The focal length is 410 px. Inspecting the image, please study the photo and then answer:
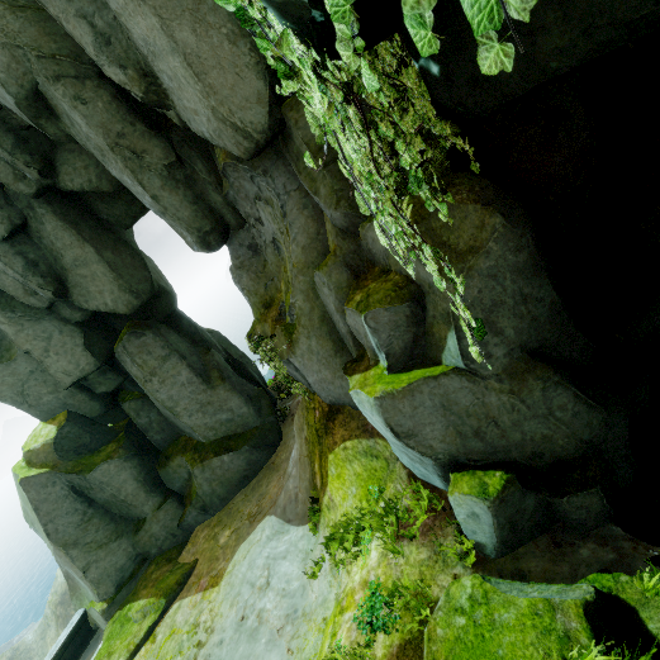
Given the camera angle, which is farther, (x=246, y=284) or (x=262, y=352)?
(x=246, y=284)

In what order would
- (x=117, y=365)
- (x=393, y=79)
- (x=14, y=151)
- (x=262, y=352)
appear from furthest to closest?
(x=117, y=365) > (x=14, y=151) > (x=262, y=352) > (x=393, y=79)

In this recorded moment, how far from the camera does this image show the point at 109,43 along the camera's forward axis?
24.9 ft

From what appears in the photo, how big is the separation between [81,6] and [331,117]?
24.8ft

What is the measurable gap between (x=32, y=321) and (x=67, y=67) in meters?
9.20

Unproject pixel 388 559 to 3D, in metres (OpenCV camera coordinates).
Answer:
(1.00, 3.84, 6.65)

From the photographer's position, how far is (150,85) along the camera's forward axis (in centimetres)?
800

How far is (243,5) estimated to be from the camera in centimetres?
250

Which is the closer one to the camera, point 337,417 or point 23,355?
point 337,417

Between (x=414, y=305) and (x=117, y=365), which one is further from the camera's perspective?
(x=117, y=365)

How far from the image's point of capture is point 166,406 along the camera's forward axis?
1512 centimetres

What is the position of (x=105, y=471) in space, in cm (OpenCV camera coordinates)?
(-800, 511, 1501)

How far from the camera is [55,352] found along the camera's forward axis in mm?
14828

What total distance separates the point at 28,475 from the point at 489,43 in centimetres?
1819

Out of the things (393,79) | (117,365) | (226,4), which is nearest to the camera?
(226,4)

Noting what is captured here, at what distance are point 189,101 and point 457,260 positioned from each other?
18.9 ft

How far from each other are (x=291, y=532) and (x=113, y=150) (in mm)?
10187

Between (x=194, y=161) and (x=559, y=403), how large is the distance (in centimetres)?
905

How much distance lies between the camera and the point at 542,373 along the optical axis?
5.30 meters

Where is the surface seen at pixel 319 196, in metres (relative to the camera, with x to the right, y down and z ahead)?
(-0.15, -2.31, 7.12)

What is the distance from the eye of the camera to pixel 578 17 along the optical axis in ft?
6.92

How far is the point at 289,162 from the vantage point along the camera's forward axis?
8.16 meters

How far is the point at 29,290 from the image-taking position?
13.9 metres
